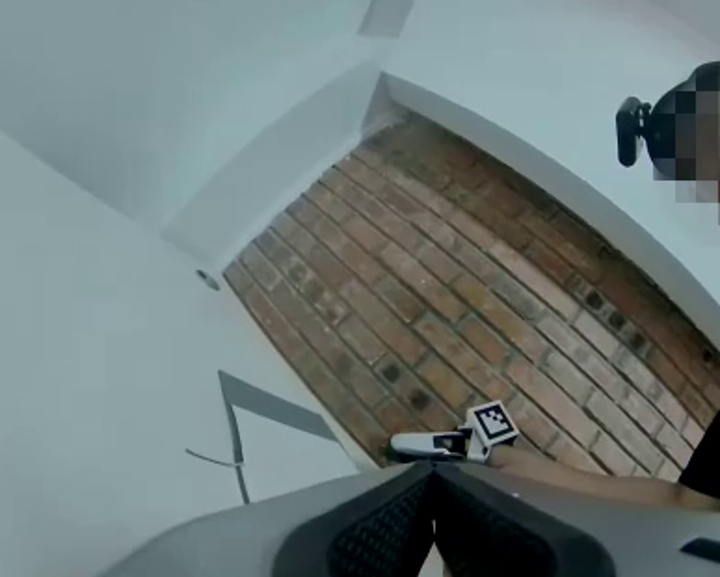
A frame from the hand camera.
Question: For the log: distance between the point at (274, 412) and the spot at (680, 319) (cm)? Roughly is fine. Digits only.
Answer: 85

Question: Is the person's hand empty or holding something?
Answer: The hand is holding a device with a marker cube on it.

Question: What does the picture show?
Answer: A tilted wide-angle view of white walls and a brick surface, with a person's arm holding a device that has a white marker cube, and dark gripper fingers at the bottom edge.

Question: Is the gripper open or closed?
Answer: Closed, or nearly so.

